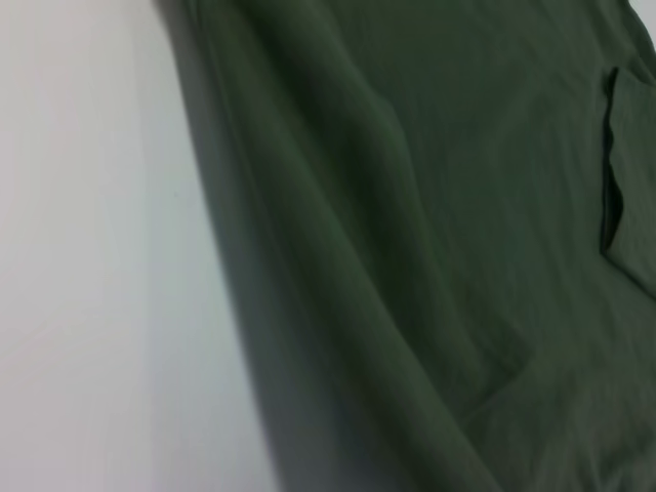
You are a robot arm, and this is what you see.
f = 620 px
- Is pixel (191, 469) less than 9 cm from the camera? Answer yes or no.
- no
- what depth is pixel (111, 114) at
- about 19.2 cm
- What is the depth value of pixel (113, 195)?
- about 18.4 cm
